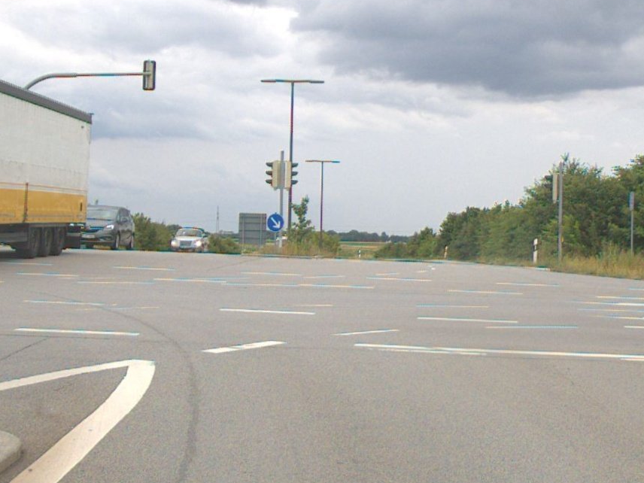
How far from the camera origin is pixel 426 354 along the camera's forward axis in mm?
13335

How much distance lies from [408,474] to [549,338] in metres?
8.51

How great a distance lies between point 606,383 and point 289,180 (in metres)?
32.8

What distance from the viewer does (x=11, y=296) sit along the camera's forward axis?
19208 millimetres

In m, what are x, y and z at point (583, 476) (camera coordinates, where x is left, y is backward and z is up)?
(-1.60, -7.37, -1.36)

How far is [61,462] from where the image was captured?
740cm

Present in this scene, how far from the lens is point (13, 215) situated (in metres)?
29.4

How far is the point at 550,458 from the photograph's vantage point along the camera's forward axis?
7.90m

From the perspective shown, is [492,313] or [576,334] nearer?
[576,334]

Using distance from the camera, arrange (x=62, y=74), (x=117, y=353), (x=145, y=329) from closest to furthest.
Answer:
(x=117, y=353) < (x=145, y=329) < (x=62, y=74)

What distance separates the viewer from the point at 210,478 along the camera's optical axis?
7.24m

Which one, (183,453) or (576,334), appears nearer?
(183,453)

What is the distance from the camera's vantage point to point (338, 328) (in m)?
15.8

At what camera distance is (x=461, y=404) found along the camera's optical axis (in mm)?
10097

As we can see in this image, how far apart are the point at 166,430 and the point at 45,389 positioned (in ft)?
6.98

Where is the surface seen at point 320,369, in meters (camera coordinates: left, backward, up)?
(0.01, -11.92, -1.19)

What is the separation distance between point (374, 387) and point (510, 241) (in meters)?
48.4

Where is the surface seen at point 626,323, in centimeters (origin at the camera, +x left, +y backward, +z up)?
(-448, -1774, -116)

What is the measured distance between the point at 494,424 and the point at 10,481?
377 cm

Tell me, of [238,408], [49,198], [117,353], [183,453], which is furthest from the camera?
[49,198]

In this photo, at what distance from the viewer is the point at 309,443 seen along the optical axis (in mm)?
8121

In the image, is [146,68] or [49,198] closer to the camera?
[49,198]

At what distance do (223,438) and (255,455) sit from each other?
518mm
